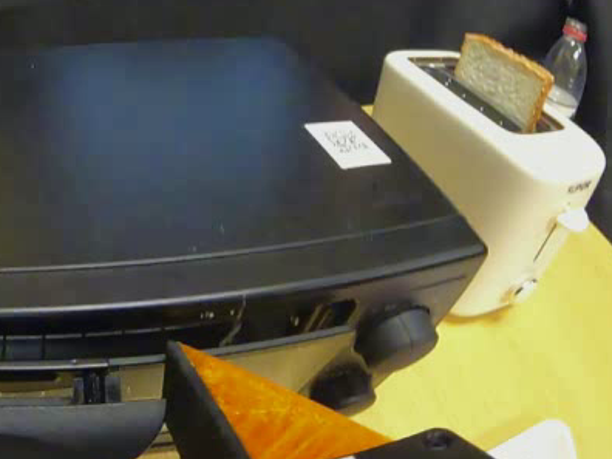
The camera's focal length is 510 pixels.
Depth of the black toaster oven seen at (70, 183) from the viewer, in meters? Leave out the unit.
0.173
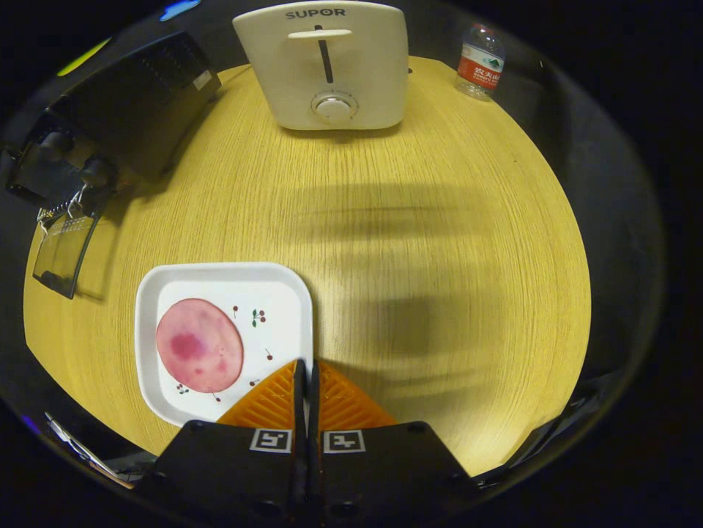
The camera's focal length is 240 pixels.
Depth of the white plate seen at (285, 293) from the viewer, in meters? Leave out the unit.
0.155
